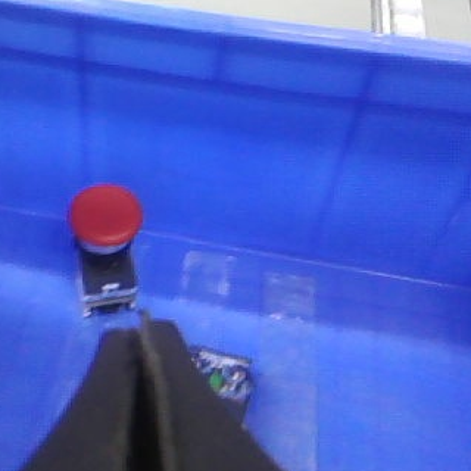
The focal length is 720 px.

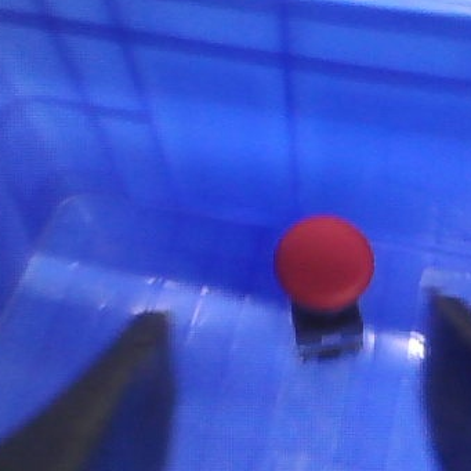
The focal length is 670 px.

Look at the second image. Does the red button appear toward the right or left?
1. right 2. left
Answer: 1
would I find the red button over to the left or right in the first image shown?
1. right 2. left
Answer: 2
